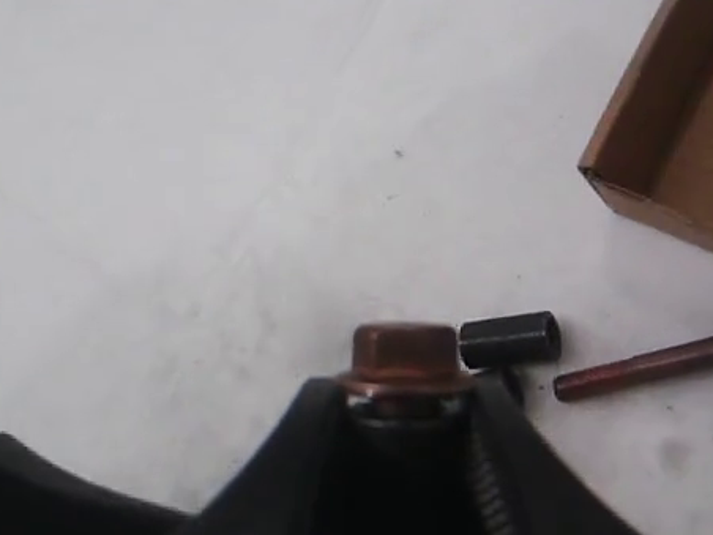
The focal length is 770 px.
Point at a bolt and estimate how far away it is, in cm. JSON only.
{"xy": [406, 349], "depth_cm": 10.6}
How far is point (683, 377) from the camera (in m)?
0.262
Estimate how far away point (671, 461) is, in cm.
25.5
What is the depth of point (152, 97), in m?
0.456
